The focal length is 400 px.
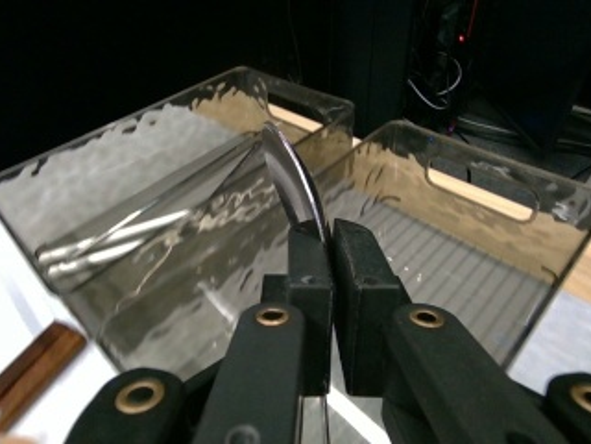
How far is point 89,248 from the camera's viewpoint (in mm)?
329

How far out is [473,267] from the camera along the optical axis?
30.0cm

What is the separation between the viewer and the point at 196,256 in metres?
0.270

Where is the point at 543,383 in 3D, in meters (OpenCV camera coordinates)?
(0.145, 0.094, 0.236)

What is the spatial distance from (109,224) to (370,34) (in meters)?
1.130

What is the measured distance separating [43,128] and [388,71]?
3.363ft

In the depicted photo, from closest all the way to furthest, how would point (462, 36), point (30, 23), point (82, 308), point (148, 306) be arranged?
1. point (82, 308)
2. point (148, 306)
3. point (30, 23)
4. point (462, 36)

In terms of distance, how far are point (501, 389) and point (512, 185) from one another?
10.34 inches

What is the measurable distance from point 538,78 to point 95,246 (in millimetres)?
1450

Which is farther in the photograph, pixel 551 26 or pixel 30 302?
pixel 551 26

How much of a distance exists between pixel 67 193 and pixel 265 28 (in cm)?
119.8

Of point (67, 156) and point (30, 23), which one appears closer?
point (67, 156)

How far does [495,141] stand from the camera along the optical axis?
1574 millimetres

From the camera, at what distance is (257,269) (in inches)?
11.68

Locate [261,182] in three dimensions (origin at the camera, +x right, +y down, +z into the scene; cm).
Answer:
(-2.5, -2.8, 28.7)

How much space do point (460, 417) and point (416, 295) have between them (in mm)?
246

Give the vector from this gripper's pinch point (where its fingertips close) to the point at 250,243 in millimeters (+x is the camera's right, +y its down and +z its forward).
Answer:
(-40, 7, 191)

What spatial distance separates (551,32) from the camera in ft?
4.032

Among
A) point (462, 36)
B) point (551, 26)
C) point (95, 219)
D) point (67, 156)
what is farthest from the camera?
point (462, 36)

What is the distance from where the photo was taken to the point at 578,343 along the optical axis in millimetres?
253

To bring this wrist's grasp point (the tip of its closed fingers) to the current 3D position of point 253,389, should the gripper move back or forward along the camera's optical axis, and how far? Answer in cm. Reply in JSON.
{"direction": "back", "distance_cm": 6.0}

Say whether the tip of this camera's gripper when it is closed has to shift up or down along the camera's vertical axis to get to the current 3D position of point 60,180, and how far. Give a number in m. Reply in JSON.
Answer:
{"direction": "up", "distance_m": 0.044}

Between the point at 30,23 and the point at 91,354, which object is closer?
the point at 91,354

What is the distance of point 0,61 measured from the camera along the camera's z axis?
53.3 cm

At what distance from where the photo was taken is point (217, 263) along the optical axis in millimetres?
291

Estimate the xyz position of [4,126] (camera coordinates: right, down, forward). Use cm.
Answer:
(-41.2, -13.5, 55.3)

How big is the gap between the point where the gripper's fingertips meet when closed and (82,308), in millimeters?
172
